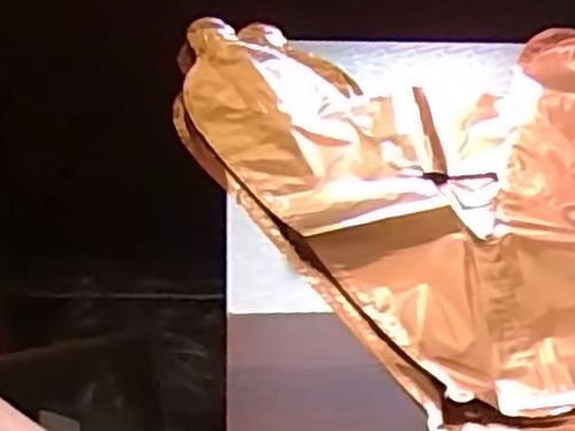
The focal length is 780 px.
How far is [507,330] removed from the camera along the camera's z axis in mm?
519

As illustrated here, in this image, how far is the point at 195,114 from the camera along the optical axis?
0.63 m

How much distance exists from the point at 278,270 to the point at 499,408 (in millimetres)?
171

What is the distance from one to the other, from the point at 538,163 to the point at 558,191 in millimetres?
35

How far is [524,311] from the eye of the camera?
0.53m

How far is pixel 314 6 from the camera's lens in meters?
0.89

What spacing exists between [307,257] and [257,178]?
0.08 m

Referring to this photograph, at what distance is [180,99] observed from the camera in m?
0.64

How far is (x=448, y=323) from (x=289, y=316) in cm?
10.5

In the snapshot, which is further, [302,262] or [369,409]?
[302,262]

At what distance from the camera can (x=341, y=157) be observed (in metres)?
0.61

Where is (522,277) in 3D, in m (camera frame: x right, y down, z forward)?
(0.165, 0.043, 0.547)

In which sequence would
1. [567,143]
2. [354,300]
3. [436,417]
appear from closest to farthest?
[436,417], [354,300], [567,143]

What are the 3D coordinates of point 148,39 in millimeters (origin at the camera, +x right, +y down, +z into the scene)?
(-182, -230, 1029)

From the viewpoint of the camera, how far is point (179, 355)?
1.14 m

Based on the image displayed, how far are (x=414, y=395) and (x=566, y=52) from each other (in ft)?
1.26

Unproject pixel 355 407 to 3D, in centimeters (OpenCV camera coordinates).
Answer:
(4.2, 11.8, 48.3)

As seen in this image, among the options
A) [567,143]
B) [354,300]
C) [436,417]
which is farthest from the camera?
[567,143]

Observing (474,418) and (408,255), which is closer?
(474,418)

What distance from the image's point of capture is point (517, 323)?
522mm

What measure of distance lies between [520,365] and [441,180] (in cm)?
15.9

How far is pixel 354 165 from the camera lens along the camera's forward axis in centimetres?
60.8

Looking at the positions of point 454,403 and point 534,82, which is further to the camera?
point 534,82
